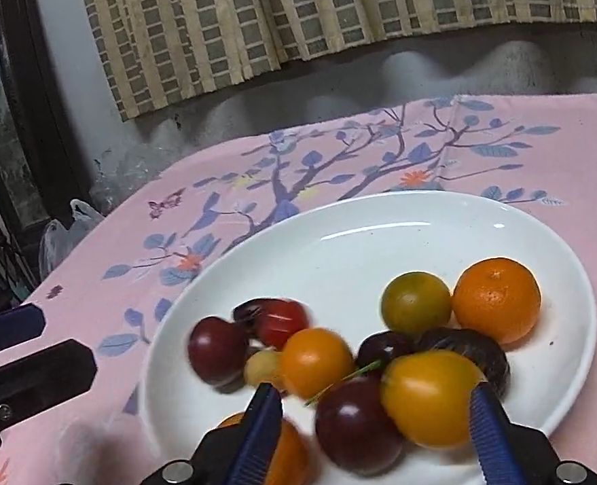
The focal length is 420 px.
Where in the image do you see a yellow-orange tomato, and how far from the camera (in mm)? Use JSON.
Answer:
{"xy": [429, 398], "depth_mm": 133}

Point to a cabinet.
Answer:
(1, 96)

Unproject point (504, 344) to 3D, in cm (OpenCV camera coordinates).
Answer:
(10.0, 4.9, 18.3)

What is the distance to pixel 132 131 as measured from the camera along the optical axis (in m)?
1.381

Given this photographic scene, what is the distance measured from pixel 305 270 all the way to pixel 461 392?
18.5 centimetres

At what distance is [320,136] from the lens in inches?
22.58

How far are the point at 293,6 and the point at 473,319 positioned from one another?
829 millimetres

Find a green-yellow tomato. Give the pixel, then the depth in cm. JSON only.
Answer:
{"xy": [415, 303], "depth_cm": 19.9}

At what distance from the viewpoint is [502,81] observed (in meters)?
0.856

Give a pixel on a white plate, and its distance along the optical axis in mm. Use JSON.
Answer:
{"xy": [348, 259], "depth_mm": 301}

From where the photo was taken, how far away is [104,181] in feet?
4.630

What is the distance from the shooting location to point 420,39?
884 mm

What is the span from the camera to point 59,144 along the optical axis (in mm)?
1397

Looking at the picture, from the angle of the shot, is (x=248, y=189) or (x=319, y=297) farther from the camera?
(x=248, y=189)

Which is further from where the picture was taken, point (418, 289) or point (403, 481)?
point (418, 289)

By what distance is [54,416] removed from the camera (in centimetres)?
27.5

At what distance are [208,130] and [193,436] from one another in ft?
3.828

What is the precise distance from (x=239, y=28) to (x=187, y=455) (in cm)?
87.7

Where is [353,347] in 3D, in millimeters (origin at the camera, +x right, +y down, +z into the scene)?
(30, 59, 230)

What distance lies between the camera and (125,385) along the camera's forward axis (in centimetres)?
27.7

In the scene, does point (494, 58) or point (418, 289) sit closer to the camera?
point (418, 289)
